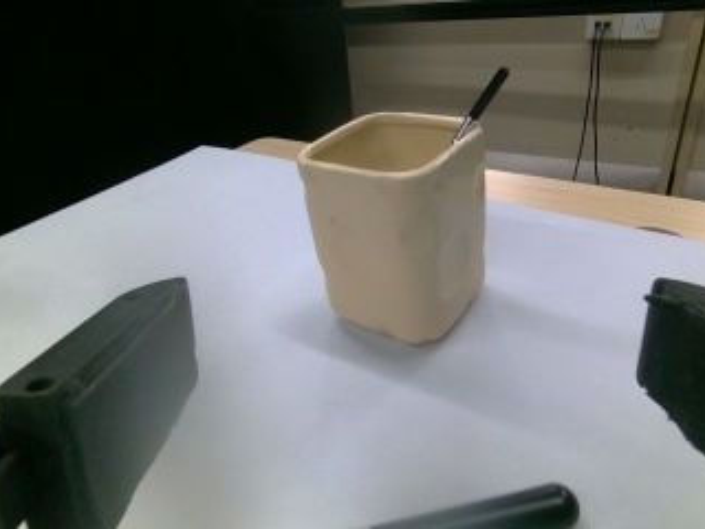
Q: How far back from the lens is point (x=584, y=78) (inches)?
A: 50.3in.
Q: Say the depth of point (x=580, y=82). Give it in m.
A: 1.289m.
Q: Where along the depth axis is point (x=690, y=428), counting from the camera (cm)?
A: 7.6cm.
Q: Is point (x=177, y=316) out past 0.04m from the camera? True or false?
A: True.
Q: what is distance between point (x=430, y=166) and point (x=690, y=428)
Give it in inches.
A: 6.2in.
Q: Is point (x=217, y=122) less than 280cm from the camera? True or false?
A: True.
